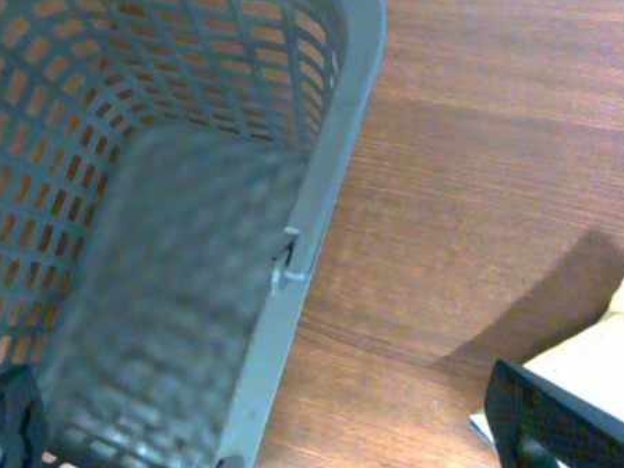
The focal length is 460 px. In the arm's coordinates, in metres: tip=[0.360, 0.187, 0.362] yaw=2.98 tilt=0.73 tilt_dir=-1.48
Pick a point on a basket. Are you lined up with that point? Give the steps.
Basket: at (356, 60)
Spot straight below the gripper: (343, 351)
Offset right in the image ≈ 0.023 m
Offset up in the image ≈ 0.138 m
Image right, in the arm's axes = (cos(yaw), sin(yaw)) = (cos(2.98), sin(2.98)) = (-0.987, 0.161)
Image up, in the arm's axes = (-sin(yaw), cos(yaw)) = (-0.161, -0.987)
Move = offset right × image right + offset up × image up = 0.023 × (-0.987, 0.161) + 0.138 × (-0.161, -0.987) = (-0.045, -0.133) m
New position = tip + move = (0.360, 0.187) + (-0.045, -0.133) = (0.315, 0.054) m
Distance to move = √((-0.045)² + (-0.133)²) = 0.140 m
Lined up (within 0.02 m)? 0.140 ≥ 0.02, so no
